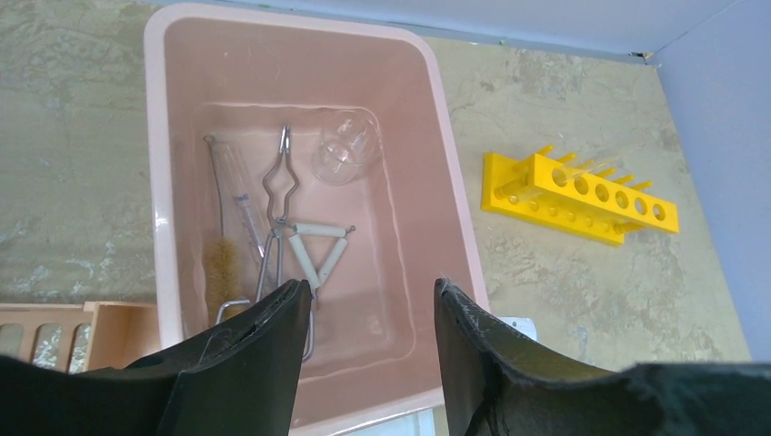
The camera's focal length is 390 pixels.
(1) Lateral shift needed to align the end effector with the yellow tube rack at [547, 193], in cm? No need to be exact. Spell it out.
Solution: right: eighteen centimetres
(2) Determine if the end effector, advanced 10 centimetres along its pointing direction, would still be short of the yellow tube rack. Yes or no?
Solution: yes
